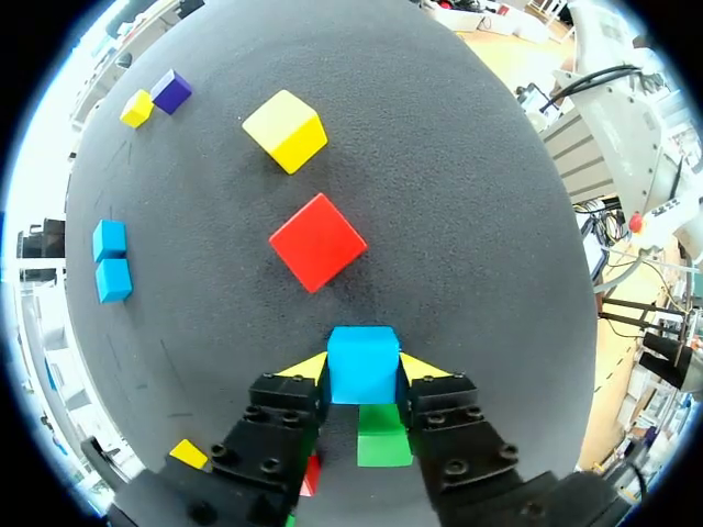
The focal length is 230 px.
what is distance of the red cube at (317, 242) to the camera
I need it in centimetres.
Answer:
It's 9 centimetres away.
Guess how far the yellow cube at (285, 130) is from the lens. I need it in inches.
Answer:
3 inches.
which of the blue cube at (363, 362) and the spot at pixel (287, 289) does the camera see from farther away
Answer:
That's the spot at pixel (287, 289).
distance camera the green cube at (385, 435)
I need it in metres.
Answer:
Close to 0.09 metres.
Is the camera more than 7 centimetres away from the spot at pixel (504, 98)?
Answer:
Yep
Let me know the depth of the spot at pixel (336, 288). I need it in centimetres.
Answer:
Close to 12 centimetres.
